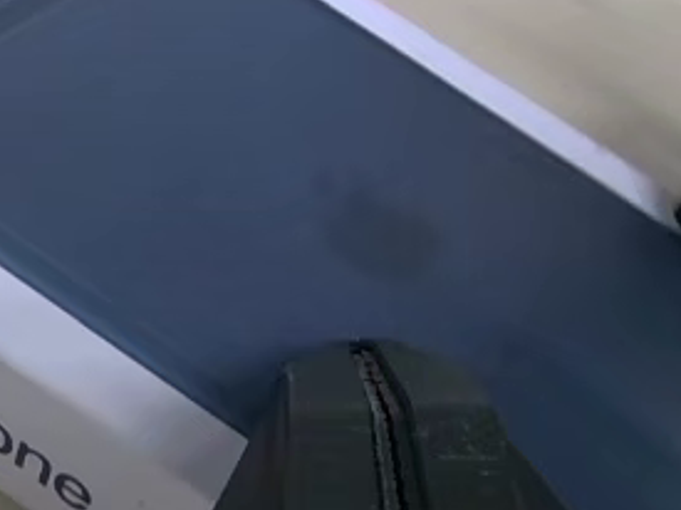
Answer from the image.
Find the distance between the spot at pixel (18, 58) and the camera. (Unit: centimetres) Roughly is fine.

13 centimetres

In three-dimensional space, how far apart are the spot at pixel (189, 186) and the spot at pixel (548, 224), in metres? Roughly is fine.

0.06 metres

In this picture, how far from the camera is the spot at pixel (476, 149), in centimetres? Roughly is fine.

15 centimetres

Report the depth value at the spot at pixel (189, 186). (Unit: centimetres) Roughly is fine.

12 centimetres

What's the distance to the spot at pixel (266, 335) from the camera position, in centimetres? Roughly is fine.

11 centimetres

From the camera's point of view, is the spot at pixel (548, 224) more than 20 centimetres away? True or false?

false

